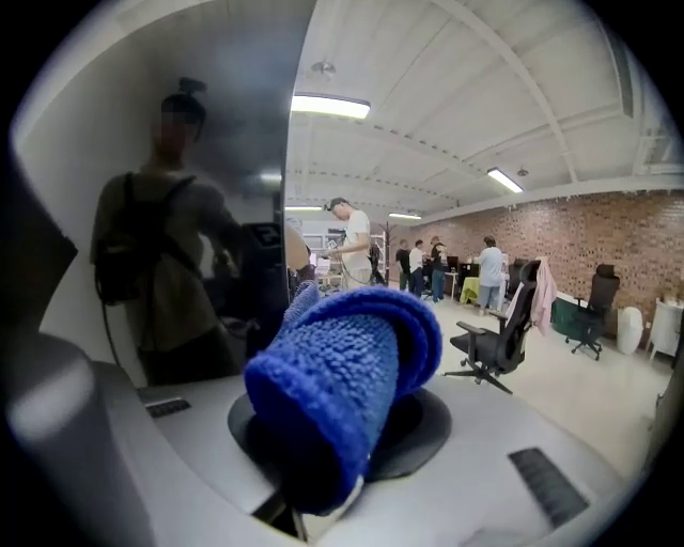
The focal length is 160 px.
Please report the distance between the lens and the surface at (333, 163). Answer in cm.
258.4
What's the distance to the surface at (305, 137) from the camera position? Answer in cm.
190.3
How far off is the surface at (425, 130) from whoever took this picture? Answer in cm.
163.7
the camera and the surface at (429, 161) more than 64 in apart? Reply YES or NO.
YES.
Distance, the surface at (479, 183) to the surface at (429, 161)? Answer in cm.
150.3
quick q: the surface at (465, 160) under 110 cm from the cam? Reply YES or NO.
NO.
